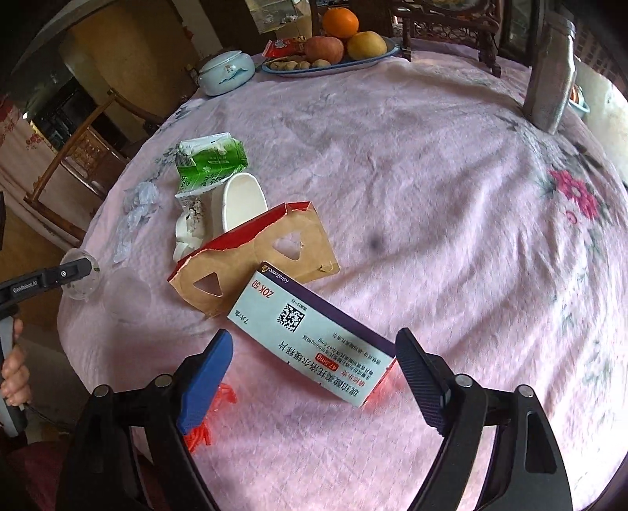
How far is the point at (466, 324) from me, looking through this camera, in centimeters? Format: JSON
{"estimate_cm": 13.8}
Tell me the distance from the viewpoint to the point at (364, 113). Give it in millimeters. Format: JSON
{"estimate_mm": 254}
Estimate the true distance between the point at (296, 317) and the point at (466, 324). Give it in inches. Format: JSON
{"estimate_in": 4.5}
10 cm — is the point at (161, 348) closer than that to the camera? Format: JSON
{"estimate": false}
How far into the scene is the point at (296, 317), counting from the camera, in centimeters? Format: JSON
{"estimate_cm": 14.0}
